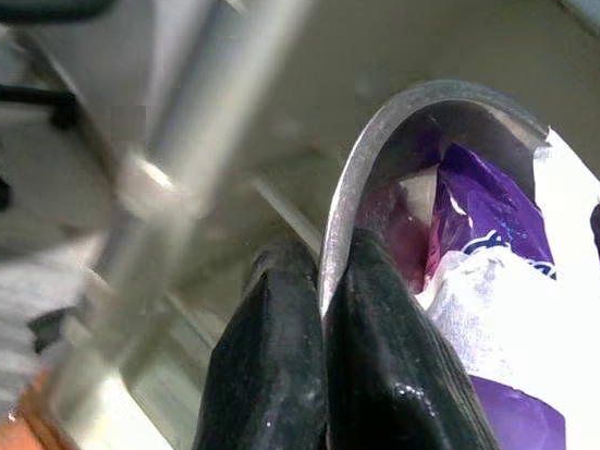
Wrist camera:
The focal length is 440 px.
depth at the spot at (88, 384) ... 442 mm.
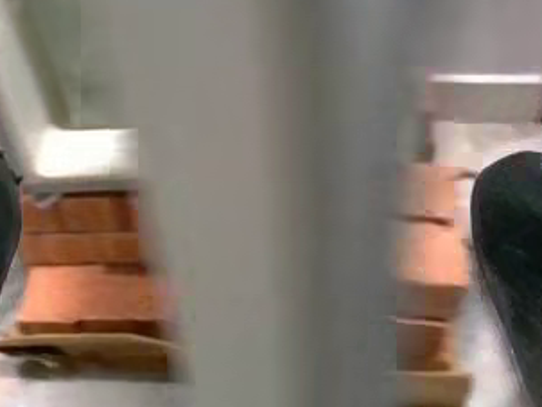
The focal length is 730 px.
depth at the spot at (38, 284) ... 928 mm.
